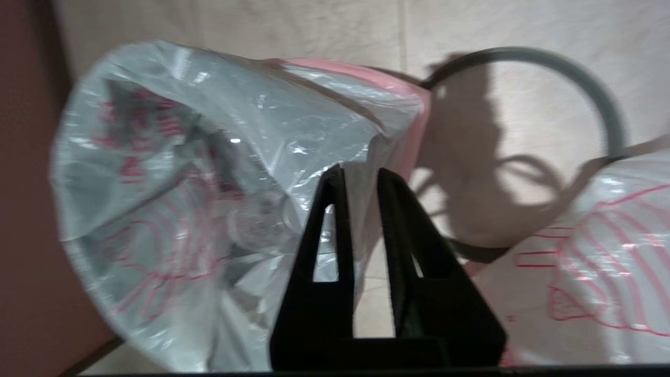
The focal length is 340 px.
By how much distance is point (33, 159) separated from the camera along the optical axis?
1.869 ft

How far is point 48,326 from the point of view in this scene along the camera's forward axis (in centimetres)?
58.6

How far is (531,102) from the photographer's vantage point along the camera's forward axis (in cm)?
38.9

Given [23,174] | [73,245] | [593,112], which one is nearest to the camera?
[73,245]

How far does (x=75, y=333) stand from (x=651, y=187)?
88.7 centimetres

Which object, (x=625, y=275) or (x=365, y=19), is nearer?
(x=625, y=275)

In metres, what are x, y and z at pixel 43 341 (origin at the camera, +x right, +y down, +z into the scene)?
(-0.511, 0.265, 0.579)

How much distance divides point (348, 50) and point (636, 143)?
34.8 cm

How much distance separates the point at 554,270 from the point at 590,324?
0.185ft

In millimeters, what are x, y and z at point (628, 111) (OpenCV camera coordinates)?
(311, -83, 353)

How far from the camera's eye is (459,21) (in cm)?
39.1

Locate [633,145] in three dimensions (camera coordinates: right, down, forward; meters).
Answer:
(0.315, -0.046, 0.352)

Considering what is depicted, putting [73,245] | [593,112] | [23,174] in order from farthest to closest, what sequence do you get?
1. [23,174]
2. [593,112]
3. [73,245]

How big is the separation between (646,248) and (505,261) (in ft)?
0.391

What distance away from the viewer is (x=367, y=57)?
44.5 centimetres

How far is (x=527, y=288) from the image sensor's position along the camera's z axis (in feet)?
1.147

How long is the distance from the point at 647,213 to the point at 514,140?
14.9 cm

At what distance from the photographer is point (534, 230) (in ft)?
1.360

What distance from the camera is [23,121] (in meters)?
0.558

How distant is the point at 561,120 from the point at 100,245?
485mm

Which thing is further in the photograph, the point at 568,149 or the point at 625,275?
the point at 568,149

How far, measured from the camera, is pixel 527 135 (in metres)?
0.400
